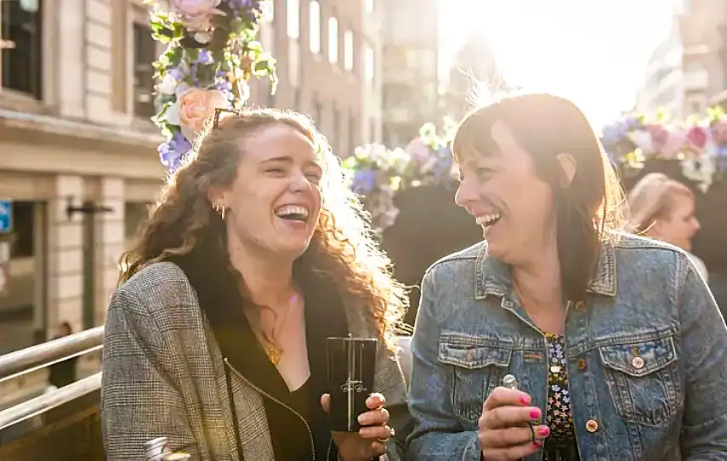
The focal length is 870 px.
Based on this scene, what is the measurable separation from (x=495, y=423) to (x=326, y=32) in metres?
28.2

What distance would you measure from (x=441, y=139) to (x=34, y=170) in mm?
7893

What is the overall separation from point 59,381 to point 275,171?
1713 millimetres

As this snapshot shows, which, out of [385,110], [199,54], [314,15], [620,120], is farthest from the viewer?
[385,110]

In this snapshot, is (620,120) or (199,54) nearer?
(199,54)

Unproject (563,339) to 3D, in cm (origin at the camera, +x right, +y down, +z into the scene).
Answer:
(48, 27, 211)

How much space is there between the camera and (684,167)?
6.84 metres

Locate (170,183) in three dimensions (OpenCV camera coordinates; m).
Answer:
(-0.58, -0.14, 2.64)

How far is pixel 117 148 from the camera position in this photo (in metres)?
15.7

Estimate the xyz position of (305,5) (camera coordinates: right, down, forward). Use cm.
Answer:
(-175, -681, 2638)

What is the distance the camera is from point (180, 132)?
13.9 ft

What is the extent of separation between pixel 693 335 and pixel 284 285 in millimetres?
1104

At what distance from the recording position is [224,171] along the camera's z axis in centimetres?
246

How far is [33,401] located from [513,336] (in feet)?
4.84

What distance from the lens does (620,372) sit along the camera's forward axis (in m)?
2.06

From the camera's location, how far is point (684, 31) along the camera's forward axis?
29.5 meters

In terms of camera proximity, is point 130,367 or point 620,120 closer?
point 130,367

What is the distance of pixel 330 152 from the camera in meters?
2.76

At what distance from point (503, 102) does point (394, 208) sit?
5367 mm

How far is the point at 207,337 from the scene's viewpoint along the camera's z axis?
225 centimetres

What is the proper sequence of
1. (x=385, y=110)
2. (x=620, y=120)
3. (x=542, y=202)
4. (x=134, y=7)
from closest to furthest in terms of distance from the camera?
(x=542, y=202) < (x=620, y=120) < (x=134, y=7) < (x=385, y=110)

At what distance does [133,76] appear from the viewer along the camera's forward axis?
54.4 ft

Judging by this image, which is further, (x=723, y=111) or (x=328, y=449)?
(x=723, y=111)
